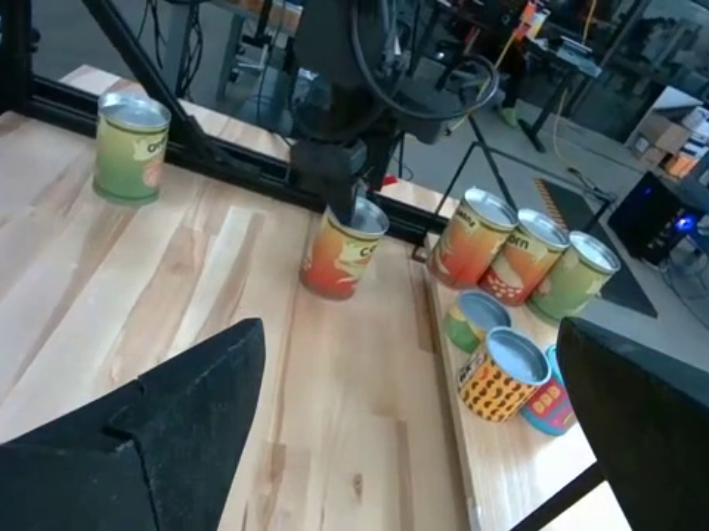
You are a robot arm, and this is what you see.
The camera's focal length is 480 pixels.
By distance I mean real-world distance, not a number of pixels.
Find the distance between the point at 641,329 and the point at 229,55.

About 101 in

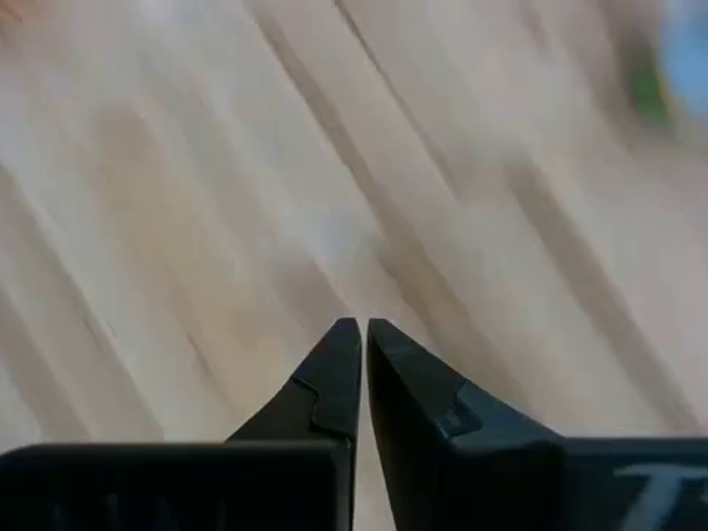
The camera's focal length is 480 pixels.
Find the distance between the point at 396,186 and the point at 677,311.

About 7 in

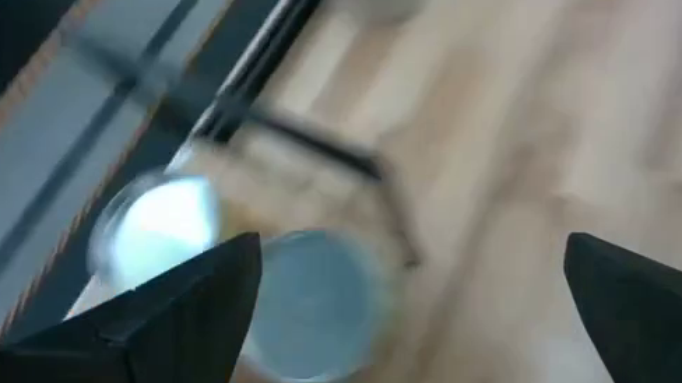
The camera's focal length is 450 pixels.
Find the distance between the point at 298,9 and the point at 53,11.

About 72 in

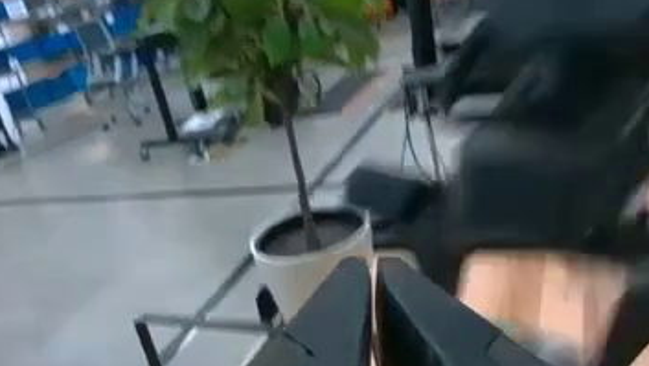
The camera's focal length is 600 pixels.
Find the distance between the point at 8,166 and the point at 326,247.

About 226 in

